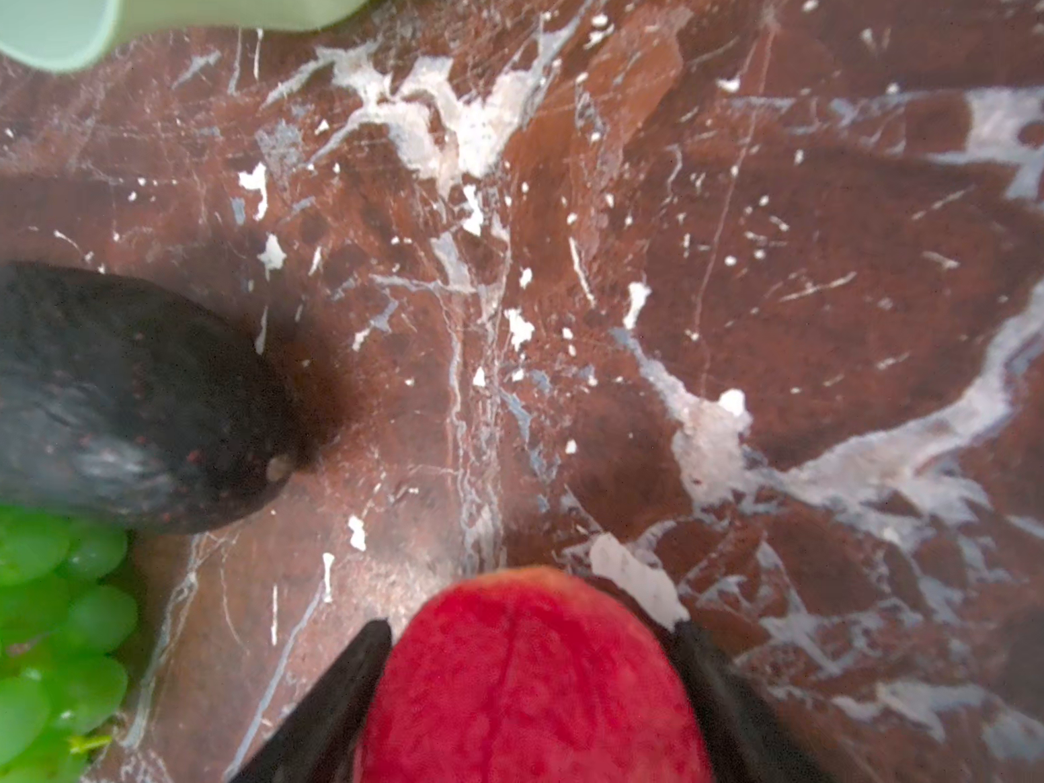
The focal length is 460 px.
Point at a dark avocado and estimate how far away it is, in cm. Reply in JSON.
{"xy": [91, 400], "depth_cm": 8.7}
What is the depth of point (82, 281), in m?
0.102
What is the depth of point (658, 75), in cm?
10.6
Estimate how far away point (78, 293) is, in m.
0.098
